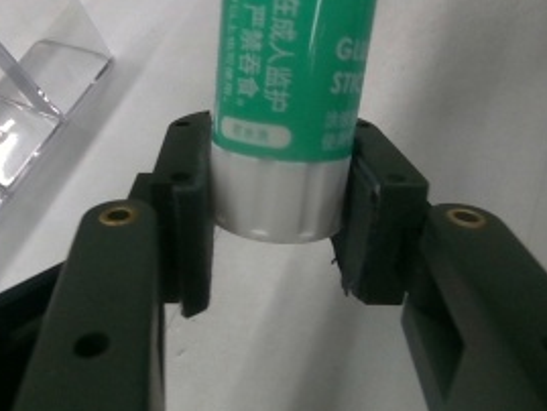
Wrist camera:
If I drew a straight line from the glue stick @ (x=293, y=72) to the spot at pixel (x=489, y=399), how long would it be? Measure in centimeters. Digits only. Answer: 6.0
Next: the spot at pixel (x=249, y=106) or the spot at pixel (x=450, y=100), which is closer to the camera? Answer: spot at pixel (x=249, y=106)
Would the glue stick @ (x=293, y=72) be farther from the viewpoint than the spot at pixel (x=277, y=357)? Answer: no
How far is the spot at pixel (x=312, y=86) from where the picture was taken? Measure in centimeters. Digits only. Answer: 8.3
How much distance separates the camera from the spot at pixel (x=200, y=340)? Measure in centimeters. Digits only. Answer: 14.0
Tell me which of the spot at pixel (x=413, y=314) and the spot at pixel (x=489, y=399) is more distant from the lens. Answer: spot at pixel (x=413, y=314)
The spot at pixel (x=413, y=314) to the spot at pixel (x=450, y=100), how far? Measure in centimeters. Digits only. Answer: 10.8
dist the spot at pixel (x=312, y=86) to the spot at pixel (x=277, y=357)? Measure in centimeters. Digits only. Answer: 8.5
